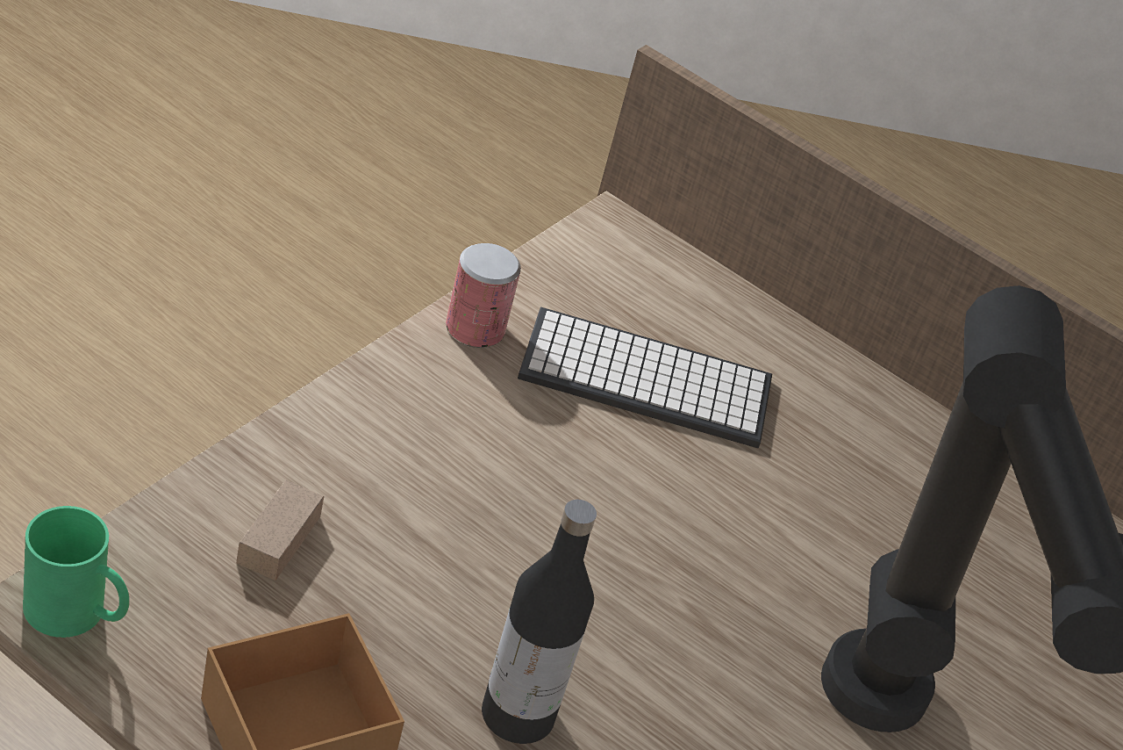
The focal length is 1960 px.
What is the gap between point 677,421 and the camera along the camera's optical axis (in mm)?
2352

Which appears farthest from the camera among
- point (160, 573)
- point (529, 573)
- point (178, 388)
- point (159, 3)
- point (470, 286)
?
point (159, 3)

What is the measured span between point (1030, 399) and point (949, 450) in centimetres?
11.8

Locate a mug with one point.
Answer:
(69,587)

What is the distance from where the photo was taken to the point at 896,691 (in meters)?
2.064

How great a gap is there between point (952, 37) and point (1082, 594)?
8.831 feet

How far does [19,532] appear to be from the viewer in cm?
306.3

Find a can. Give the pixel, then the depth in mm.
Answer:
[482,295], 2326 mm

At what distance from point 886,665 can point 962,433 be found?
1.004ft

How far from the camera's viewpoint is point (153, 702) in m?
1.910

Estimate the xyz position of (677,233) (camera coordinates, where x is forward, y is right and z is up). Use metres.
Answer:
(2.631, 0.156, 0.190)

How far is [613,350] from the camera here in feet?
7.917

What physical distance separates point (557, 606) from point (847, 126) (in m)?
2.759

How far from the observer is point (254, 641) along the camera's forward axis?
189.5cm

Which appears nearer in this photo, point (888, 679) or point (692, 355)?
point (888, 679)

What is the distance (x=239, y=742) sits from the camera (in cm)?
183.5

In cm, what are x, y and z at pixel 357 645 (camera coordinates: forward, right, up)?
(192.6, -20.0, -26.4)

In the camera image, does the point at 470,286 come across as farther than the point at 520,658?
Yes

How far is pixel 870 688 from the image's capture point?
206.6 centimetres
